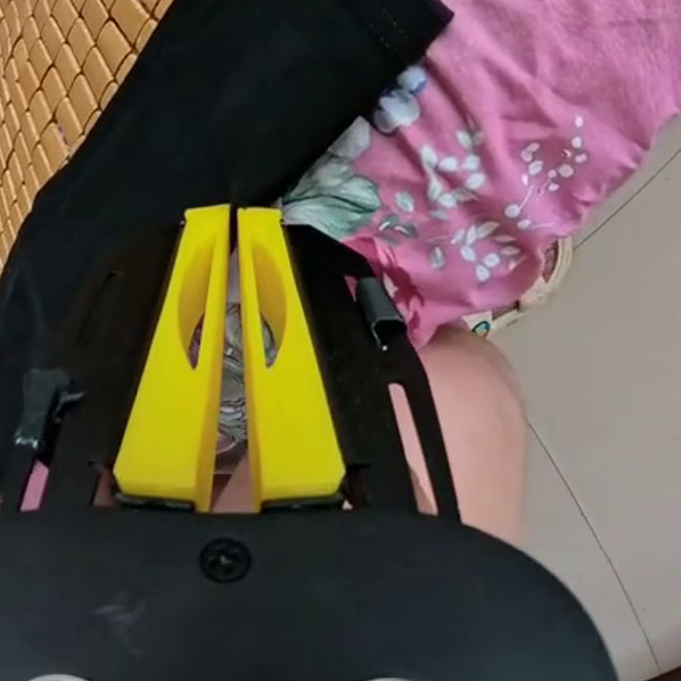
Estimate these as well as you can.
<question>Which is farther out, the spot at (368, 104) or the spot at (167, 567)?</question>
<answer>the spot at (368, 104)</answer>
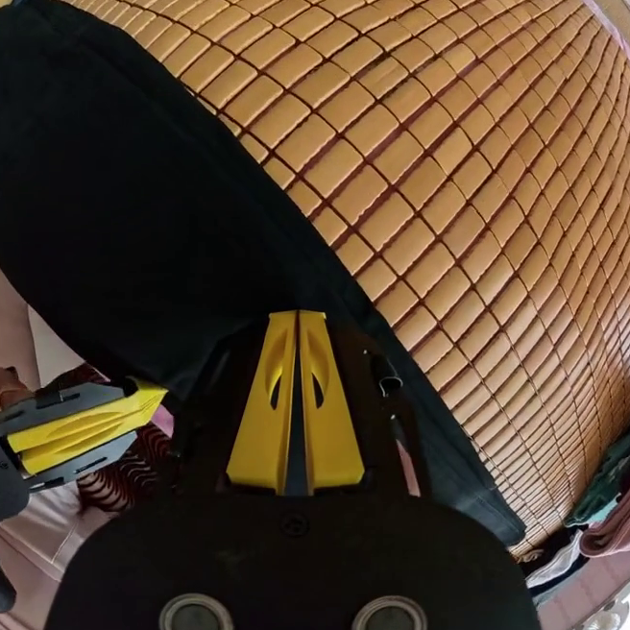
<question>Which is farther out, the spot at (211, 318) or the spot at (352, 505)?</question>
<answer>the spot at (211, 318)</answer>
